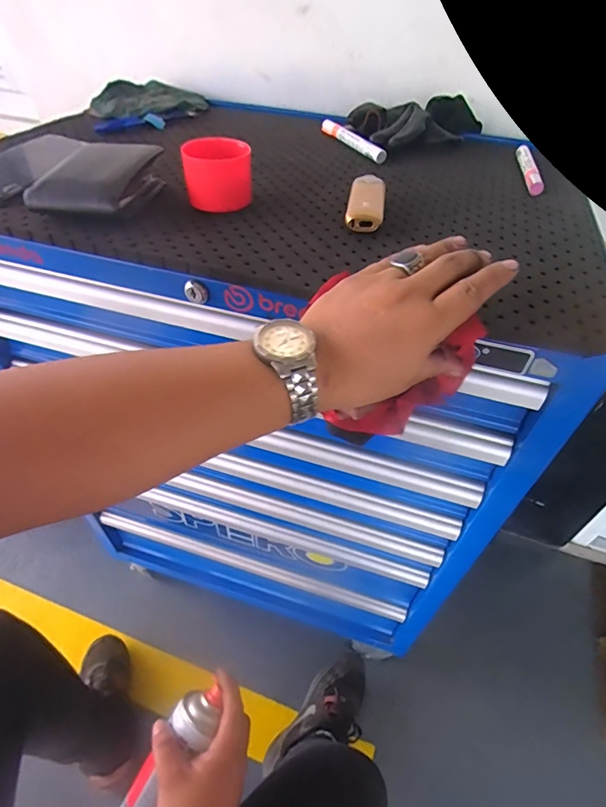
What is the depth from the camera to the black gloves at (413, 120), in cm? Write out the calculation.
Edge pixels: (350, 130), (476, 118)
Real span parallel to the image plane ≈ 16.5 cm
Apparent span = sqrt((476 - 350)^2 + (130 - 118)^2) = 127 px
Focal length ≈ 440 px
Distance from the camera = focal length * real span / apparent span = 440 * 16.5 / 127 = 57.2 cm
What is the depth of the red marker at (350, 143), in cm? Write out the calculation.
Edge pixels: (322, 122), (385, 159)
Real span parallel to the image plane ≈ 9.6 cm
Apparent span = sqrt((385 - 322)^2 + (159 - 122)^2) = 73 px
Distance from the camera = focal length * real span / apparent span = 440 * 9.6 / 73 = 57.9 cm
